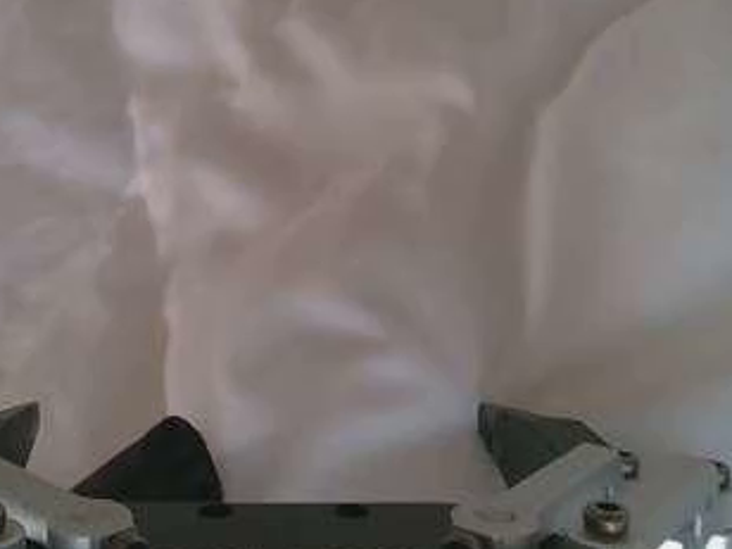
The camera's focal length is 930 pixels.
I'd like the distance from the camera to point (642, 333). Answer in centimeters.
About 20.0 cm.

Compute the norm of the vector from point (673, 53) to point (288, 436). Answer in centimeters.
About 13.3 cm.

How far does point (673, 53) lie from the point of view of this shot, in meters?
About 0.239 m.

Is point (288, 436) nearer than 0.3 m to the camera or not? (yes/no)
Yes.

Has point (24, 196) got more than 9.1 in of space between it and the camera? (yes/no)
Yes.

